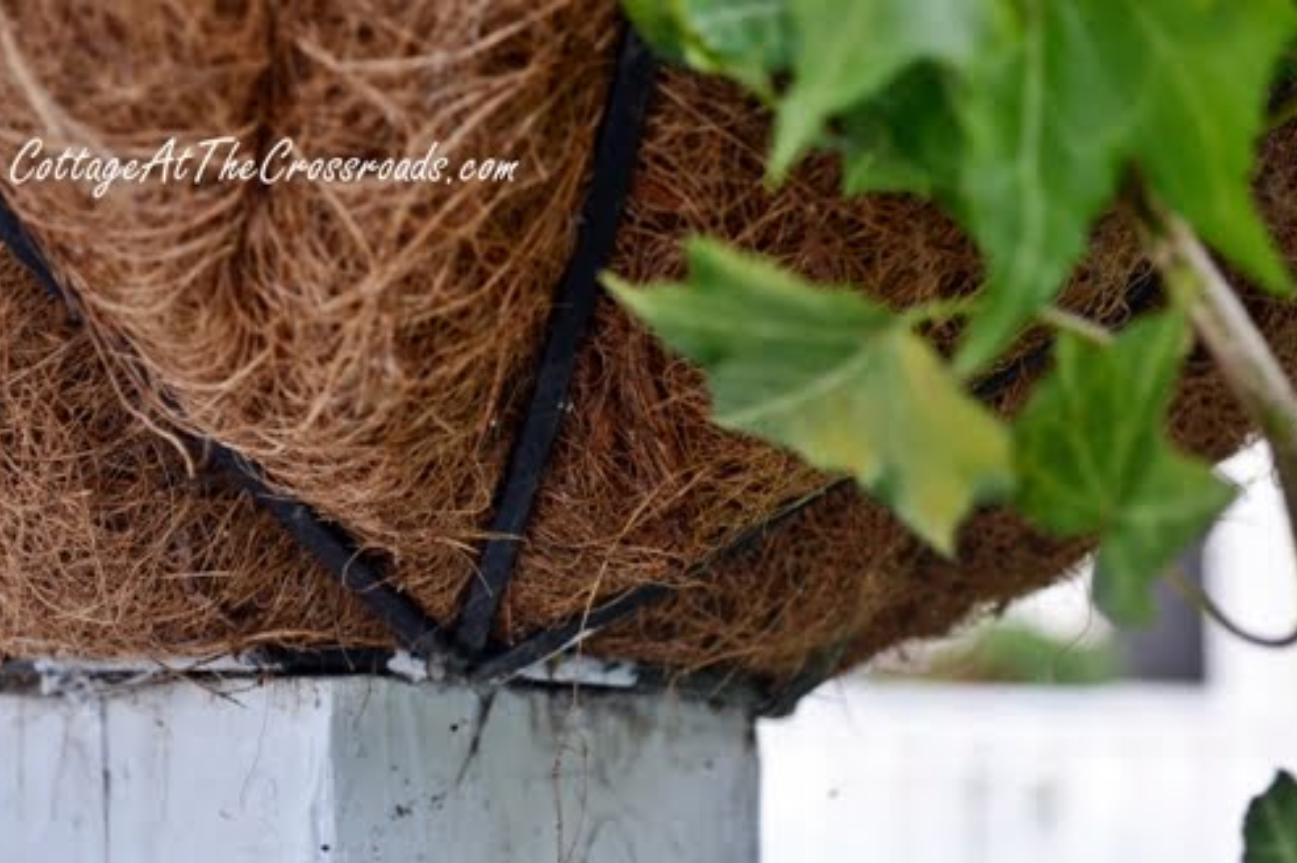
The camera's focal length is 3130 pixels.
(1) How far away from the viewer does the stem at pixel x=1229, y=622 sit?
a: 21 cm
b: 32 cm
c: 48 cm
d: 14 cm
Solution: c
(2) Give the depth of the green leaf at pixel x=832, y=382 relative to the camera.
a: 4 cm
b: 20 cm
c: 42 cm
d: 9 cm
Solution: c
